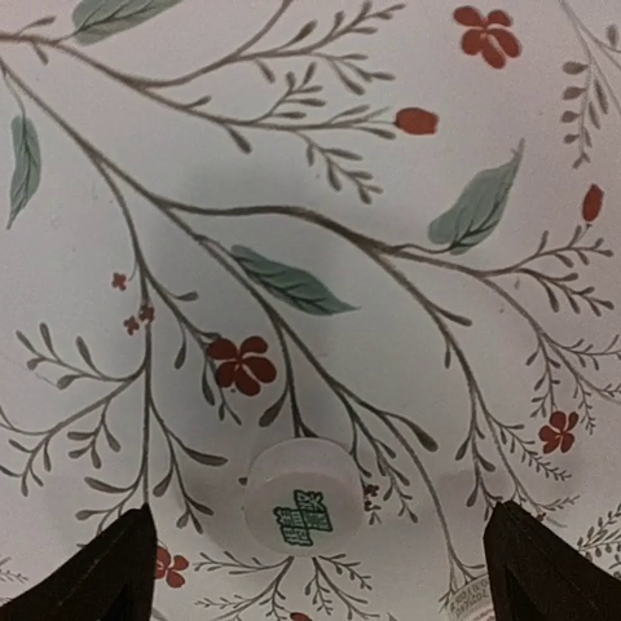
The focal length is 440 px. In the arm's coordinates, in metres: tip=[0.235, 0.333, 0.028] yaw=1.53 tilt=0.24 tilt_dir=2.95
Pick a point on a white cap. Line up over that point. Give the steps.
White cap: pixel (303, 497)
Spot straight below the gripper: (320, 525)
Error right in the picture ~ -0.003 m
Error up in the picture ~ 0.009 m
Picture right, in the arm's axes = (cos(yaw), sin(yaw)) = (cos(1.53), sin(1.53)) = (0.041, 0.999)
Picture up, in the arm's axes = (-sin(yaw), cos(yaw)) = (-0.999, 0.041)
Move = error right * picture right + error up * picture up = -0.003 * (0.041, 0.999) + 0.009 * (-0.999, 0.041) = (-0.009, -0.003) m
Target = tip + move = (0.235, 0.333) + (-0.009, -0.003) = (0.226, 0.330) m
Length of the move = sqrt((-0.009)**2 + (-0.003)**2) = 0.009 m
Lined up before the move (within 0.02 m)? 0.009 < 0.02, so yes
